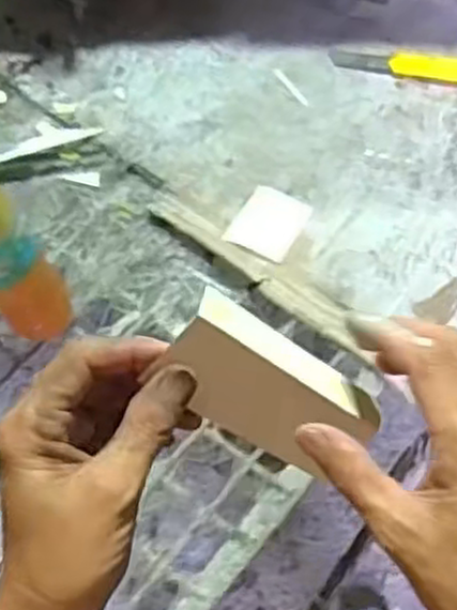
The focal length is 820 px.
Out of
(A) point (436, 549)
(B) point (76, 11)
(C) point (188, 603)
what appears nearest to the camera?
(A) point (436, 549)

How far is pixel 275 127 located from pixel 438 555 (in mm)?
580

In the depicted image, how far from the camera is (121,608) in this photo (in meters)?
0.643

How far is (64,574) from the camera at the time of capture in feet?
1.063

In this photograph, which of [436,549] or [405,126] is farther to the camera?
[405,126]

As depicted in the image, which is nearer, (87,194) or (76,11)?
(87,194)

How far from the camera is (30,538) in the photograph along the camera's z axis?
33.0cm

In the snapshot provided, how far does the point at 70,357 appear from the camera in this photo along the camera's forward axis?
343mm

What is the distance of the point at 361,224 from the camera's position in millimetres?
770

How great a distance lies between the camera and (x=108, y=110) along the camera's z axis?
84.4 cm

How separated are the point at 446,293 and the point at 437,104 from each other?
0.702 feet

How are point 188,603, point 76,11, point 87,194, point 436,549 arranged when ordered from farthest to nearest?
1. point 76,11
2. point 87,194
3. point 188,603
4. point 436,549

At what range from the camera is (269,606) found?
133.4 centimetres

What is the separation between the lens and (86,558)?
0.326 m

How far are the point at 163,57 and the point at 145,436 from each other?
0.619m

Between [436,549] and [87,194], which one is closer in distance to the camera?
[436,549]

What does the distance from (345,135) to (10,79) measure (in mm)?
347

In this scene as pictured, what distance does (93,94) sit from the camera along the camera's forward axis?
85.5 cm

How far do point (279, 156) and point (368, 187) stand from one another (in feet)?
0.304

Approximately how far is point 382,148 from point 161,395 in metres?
0.530

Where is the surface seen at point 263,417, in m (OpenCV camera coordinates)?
(0.016, 0.051, 0.372)

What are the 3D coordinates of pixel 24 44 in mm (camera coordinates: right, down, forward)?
(-208, -267, 884)

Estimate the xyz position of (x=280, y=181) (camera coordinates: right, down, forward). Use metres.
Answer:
(0.051, -0.119, 0.796)
